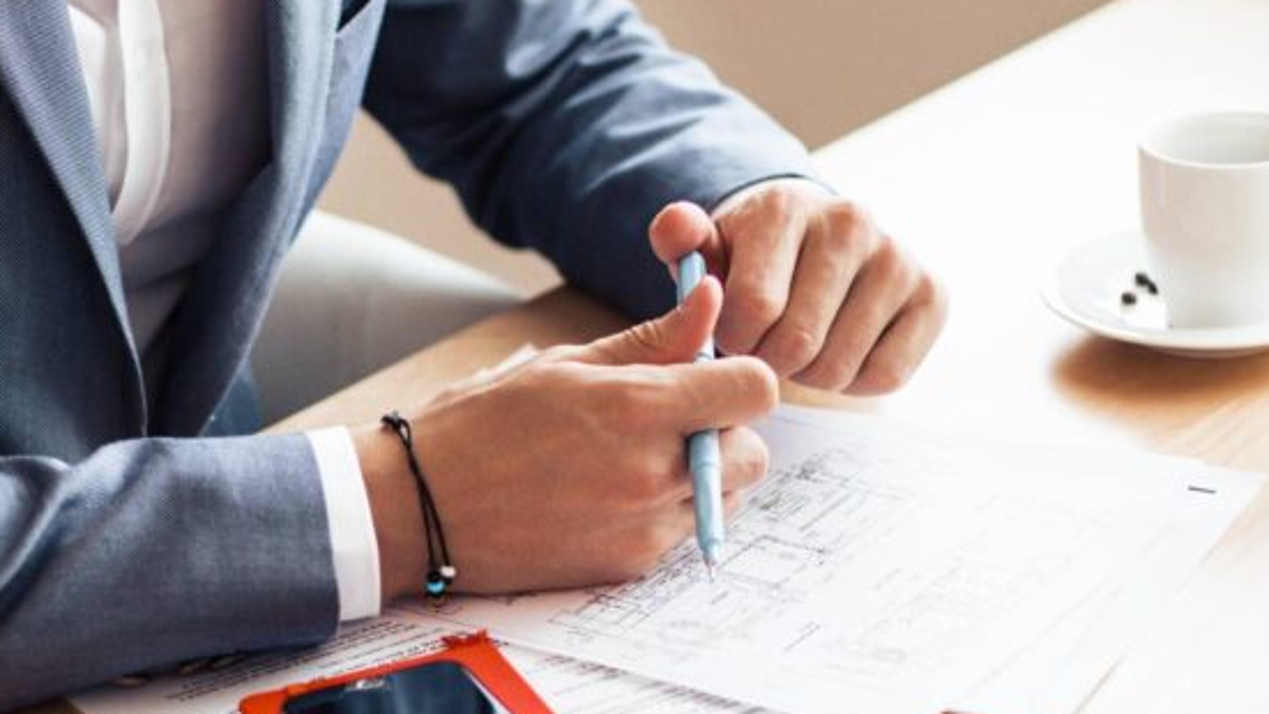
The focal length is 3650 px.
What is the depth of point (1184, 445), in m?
1.378
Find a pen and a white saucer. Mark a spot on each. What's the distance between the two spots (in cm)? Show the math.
Pen: at (703, 438), depth ≈ 129.8 cm
White saucer: at (1150, 328), depth ≈ 144.4 cm
Offset across the image ≈ 19.1 cm
Depth offset = 144.4 - 129.8 = 14.6 cm
Distance = √(offset across the image² + depth offset²) = √(19.1² + 14.6²) = 24.0 cm
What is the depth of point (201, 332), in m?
1.528
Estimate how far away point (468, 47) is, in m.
1.656
